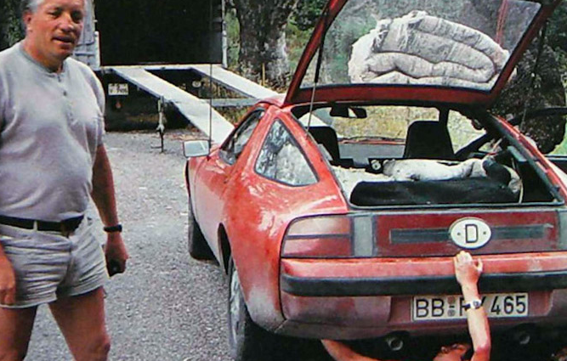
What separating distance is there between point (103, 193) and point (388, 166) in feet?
7.53

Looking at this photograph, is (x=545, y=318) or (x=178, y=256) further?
(x=178, y=256)

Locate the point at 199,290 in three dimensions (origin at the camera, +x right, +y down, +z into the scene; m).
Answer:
(-0.60, 0.78, 6.52)

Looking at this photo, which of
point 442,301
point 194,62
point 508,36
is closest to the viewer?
point 442,301

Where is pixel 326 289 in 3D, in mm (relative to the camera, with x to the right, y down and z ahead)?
(192, 482, 4022)

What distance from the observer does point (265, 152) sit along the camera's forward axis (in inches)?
202

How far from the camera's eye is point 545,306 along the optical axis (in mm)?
4224

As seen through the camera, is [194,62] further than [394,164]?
Yes

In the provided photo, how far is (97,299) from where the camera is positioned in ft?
11.4

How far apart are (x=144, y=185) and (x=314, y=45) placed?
6271mm

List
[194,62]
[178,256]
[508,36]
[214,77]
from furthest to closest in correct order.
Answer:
[194,62] > [214,77] > [178,256] > [508,36]

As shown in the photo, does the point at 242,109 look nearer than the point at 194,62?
Yes

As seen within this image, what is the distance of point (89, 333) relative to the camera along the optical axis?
11.3ft

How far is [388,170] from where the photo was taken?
551cm

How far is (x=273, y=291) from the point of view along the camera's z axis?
4.19 m

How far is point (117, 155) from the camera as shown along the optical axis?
43.6ft

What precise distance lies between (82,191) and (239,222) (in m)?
1.49

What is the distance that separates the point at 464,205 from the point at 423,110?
284 cm

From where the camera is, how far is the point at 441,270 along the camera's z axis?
4081 mm

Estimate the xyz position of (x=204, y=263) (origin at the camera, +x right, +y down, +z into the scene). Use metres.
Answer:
(-0.63, 0.66, 7.22)

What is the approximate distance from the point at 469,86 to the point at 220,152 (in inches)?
71.8

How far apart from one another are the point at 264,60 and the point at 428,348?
1532cm

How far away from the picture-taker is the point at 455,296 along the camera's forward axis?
4.12m
